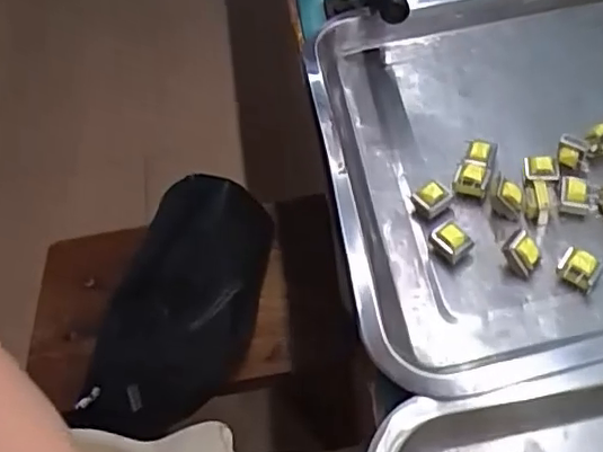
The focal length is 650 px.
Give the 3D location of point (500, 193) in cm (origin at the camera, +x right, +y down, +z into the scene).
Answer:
(11.1, -1.8, 35.4)

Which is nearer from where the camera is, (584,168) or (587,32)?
(584,168)

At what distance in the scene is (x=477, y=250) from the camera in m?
0.348

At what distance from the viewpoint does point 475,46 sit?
1.443 feet

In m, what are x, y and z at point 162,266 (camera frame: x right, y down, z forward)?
(-0.143, 0.042, 0.711)

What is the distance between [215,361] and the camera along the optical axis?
0.638 metres

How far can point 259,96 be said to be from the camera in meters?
1.423

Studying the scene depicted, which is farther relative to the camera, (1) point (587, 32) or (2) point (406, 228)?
(1) point (587, 32)

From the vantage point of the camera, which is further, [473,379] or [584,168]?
[584,168]

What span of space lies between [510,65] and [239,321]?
0.367 metres

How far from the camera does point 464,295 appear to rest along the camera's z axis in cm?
33.9

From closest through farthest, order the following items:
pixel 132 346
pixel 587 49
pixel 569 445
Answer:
1. pixel 569 445
2. pixel 587 49
3. pixel 132 346

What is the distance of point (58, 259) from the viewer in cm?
74.4

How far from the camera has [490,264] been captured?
347 millimetres

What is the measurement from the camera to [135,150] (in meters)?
2.007

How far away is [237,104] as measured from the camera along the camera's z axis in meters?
1.531

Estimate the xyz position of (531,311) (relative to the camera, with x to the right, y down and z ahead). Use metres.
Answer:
(0.118, 0.045, 0.327)

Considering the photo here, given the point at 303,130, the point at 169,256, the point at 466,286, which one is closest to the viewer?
the point at 466,286

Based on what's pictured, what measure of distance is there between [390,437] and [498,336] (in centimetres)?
7.8

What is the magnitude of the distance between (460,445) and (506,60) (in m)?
0.262

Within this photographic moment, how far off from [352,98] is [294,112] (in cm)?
92.2

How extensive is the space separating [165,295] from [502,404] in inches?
17.85

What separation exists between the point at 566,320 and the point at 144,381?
0.433 m
